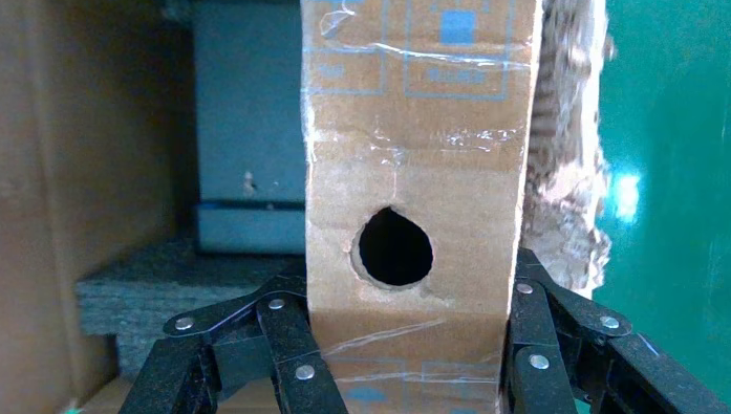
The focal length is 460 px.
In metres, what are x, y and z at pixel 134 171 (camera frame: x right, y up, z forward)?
(-0.181, 0.028, 0.376)

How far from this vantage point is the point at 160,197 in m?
0.41

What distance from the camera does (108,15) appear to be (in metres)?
0.35

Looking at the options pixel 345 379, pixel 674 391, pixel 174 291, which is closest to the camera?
pixel 674 391

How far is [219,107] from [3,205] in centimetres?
15.7

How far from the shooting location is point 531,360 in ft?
0.29

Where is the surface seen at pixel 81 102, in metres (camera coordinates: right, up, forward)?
(-0.191, 0.070, 0.324)

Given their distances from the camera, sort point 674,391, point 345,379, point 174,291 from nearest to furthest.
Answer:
1. point 674,391
2. point 345,379
3. point 174,291

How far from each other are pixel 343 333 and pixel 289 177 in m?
0.28

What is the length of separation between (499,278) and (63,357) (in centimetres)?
31.4

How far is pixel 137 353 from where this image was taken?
324mm

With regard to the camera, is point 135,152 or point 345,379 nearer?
point 345,379

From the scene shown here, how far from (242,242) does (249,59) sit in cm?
14.4

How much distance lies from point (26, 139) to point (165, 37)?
167 millimetres

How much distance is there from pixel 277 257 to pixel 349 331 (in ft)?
0.91

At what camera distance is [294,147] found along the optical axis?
379 millimetres

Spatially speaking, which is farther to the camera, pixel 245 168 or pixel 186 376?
pixel 245 168

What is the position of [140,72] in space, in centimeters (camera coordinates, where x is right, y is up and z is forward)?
(-17.9, 10.6, 38.1)

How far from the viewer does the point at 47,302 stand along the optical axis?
295mm

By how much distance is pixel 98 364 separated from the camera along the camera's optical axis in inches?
13.06

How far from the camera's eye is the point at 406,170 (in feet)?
0.32

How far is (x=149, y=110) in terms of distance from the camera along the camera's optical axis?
39.2cm

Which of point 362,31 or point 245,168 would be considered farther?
point 245,168
